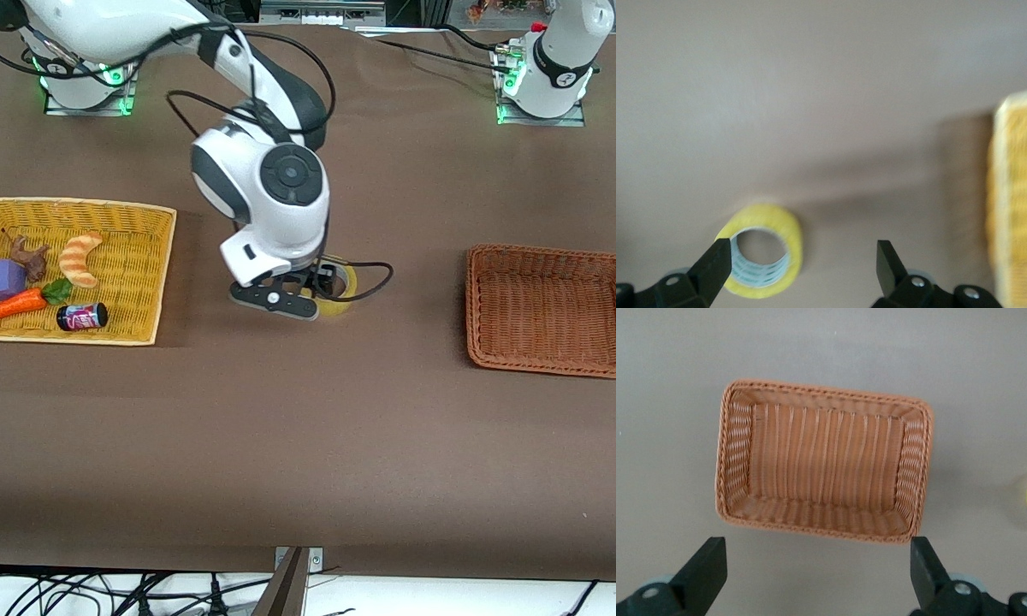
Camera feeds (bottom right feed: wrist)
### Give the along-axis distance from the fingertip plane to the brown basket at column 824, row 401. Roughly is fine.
about 14 inches

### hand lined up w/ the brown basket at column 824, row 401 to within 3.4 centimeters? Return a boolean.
false

